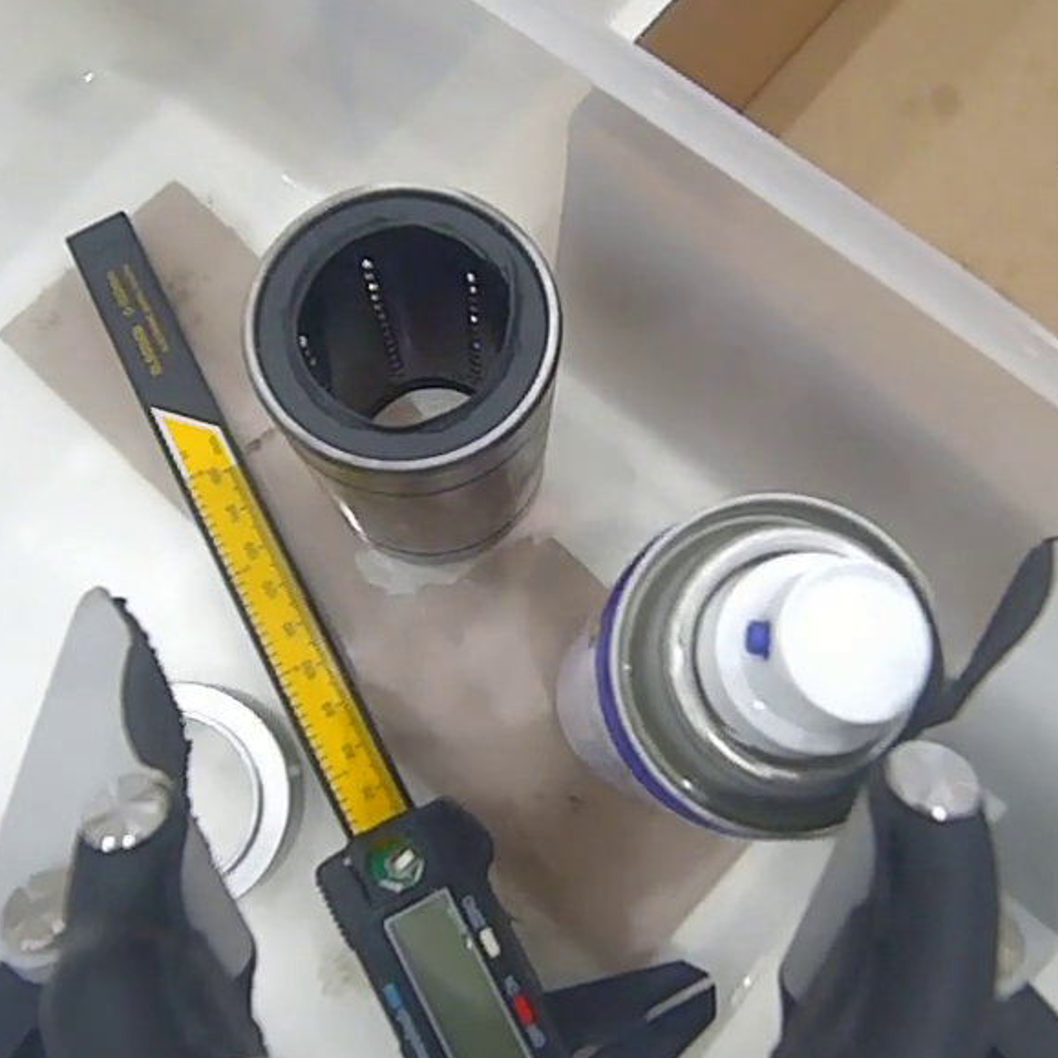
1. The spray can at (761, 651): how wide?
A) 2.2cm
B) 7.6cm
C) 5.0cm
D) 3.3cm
D)
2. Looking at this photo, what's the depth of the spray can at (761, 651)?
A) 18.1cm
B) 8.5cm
B)
